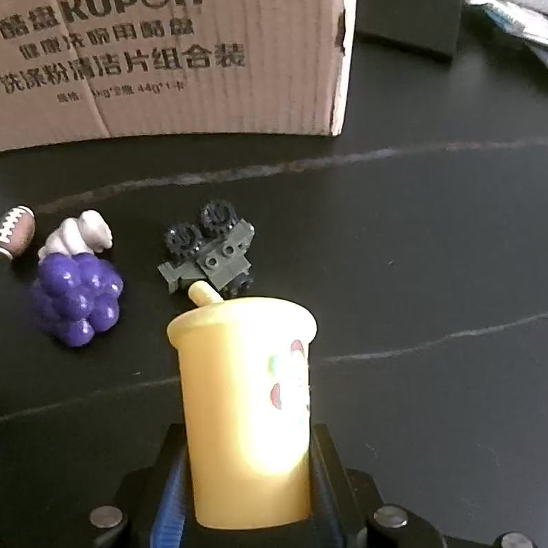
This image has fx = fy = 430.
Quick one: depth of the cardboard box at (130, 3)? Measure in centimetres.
14.3
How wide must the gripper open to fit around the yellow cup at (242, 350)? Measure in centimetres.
3.1
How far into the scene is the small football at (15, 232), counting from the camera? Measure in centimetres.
18.2
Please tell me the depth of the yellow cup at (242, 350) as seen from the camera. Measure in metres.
0.099
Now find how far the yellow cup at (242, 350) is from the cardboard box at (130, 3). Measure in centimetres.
16.1
